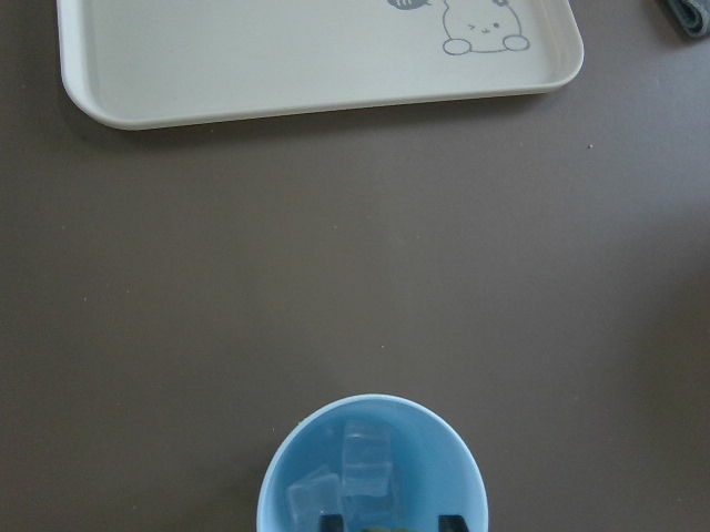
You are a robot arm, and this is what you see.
checking depth order, the spot at pixel (154, 123) or the spot at pixel (452, 65) nearer the camera? spot at pixel (154, 123)
depth from camera for the spot at pixel (122, 280)
Report lengths in inches. Leave out the unit. 10.1
Give the range difference of the spot at pixel (685, 61) relative to the spot at pixel (334, 318). Report lengths in inches. Leave out the unit. 3.4
